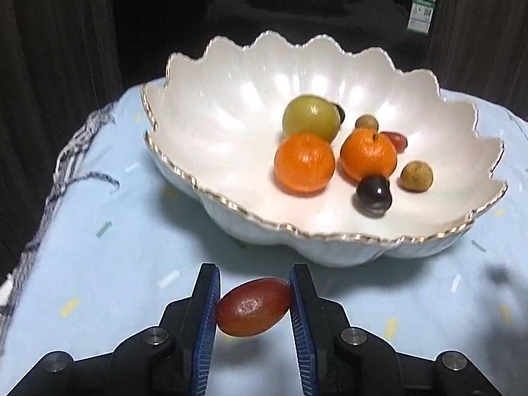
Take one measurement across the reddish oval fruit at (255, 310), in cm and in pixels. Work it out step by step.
True size ≈ 1.9 cm
Opposite edges: (242, 283), (266, 331)
Size in the image = √((266 - 242)² + (331 - 283)²) = 54 px
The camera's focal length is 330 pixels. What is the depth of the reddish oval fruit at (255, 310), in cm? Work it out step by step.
Distance = focal length × true size / size in the image = 330 × 1.9 / 54 = 11.6 cm
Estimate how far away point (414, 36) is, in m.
0.506
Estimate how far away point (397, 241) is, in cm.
15.2
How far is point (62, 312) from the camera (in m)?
0.167
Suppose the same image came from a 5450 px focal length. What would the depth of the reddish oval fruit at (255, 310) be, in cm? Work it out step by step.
Distance = focal length × true size / size in the image = 5450 × 1.9 / 54 = 191.8 cm
